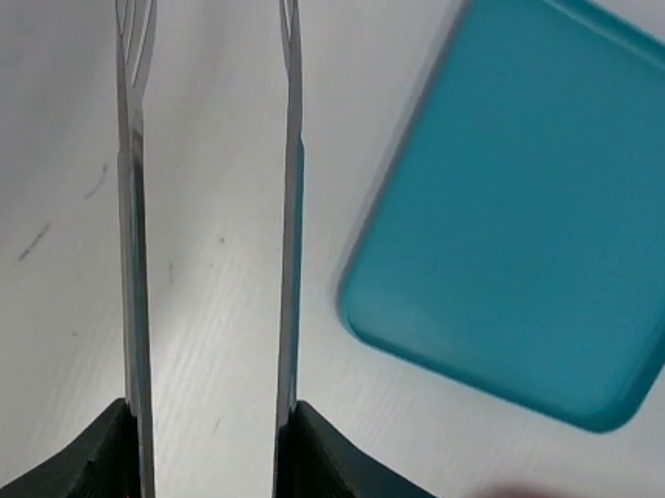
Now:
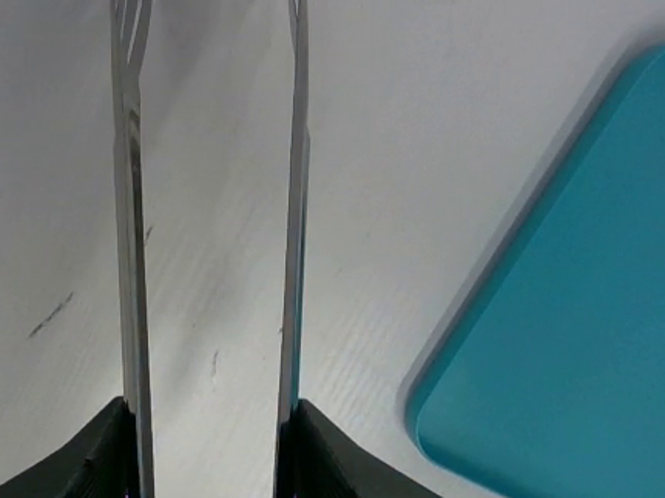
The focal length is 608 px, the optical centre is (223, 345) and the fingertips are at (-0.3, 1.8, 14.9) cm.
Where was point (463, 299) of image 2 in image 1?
[371, 204]
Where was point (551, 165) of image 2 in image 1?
[425, 85]
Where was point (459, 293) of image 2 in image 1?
[366, 199]
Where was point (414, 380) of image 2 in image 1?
[340, 276]
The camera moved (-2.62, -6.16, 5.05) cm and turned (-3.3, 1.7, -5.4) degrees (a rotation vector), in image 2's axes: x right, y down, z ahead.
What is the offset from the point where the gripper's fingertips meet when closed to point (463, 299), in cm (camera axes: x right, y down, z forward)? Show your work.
Same point in image 1: (371, 204)
Lens distortion: small
With the camera's turn undone = (371, 204) rotated by (3.3, -1.7, 5.4) degrees = (368, 182)
Parallax in y = 182 - 299 = -117 px
Pixels from centre = 182 - 345 = -163 px
Depth = (focal length * move down - pixels from centre * move ahead) / parallax = (608 * (-6.16) - (-163) * 5.05) / (-117) = (-3745.28 - (-823.15)) / (-117) = -2922.13 / (-117) = 25.0 cm
Right of the camera = (x - centre x) * depth / focal length = (463 - 223) * 25.0 / 608 = 9.9 cm
Down from the camera = (y - centre y) * depth / focal length = (299 - 345) * 25.0 / 608 = -1.9 cm
From the fingertips = (right, down, depth) - fingertips = (9.9, -1.9, 25.0) - (-0.3, 1.8, 14.9) = (10.2, -3.7, 10.1) cm
Between the fingers? no
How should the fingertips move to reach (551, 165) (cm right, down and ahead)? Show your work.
Same point in image 1: (425, 85)
Lens distortion: small
With the camera's turn undone = (425, 85) rotated by (3.3, -1.7, 5.4) degrees = (436, 65)
Parallax in x = 436 - 551 = -115 px
Pixels from centre = 436 - 223 = 213 px
Depth = (focal length * move right - pixels from centre * move ahead) / parallax = (608 * (-2.62) - 213 * 5.05) / (-115) = (-1592.96 - 1075.65) / (-115) = -2668.61 / (-115) = 23.2 cm
Right of the camera ~ 12.7 cm
Down from the camera ~ -7.0 cm
From the fingertips = (right, down, depth) - fingertips = (12.7, -7.0, 23.2) - (-0.3, 1.8, 14.9) = (13.0, -8.8, 8.3) cm
Between the fingers? no
